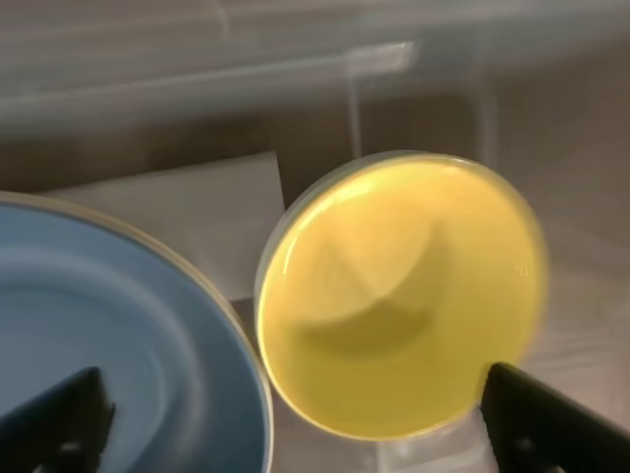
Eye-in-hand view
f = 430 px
> what side of the blue bowl at (x=32, y=291) is the gripper on, horizontally speaking, in this image?
Right
> For a robot that picked up the yellow bowl at (x=402, y=277), which way would it carry it to reach the blue bowl at (x=32, y=291), left or right in the frame?
Left
> Does a forward translation of 14 centimeters leave the gripper's fingertips short of the point level with the blue bowl at (x=32, y=291)?
Nope
> do the fingertips overshoot the yellow bowl at (x=402, y=277) when the gripper goes 30 centimeters forward?
Yep
